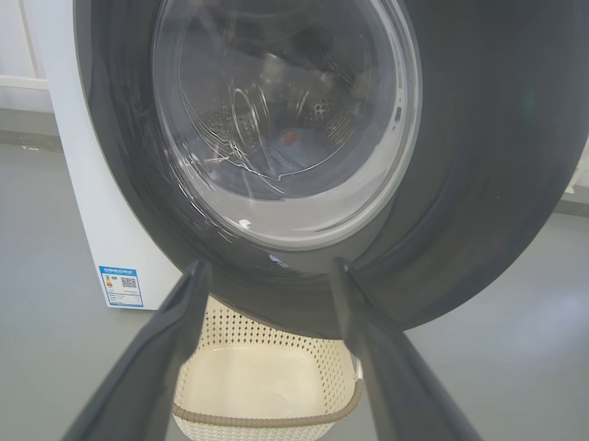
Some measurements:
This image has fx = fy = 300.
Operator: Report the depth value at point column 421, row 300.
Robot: ~259 millimeters
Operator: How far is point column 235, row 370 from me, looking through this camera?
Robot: ~548 millimeters
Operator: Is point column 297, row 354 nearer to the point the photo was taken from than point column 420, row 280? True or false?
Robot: false
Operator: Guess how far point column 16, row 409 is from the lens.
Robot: ~422 millimeters
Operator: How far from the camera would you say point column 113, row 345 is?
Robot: ~538 millimeters
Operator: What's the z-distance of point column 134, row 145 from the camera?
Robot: ~371 millimeters
